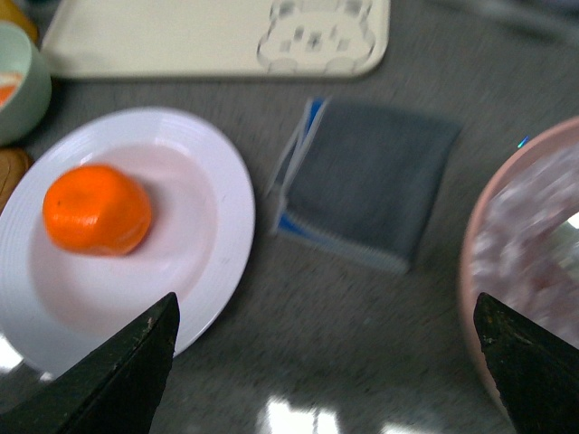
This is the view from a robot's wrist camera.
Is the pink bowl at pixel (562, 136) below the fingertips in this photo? no
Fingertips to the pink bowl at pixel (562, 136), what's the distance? 174 millimeters
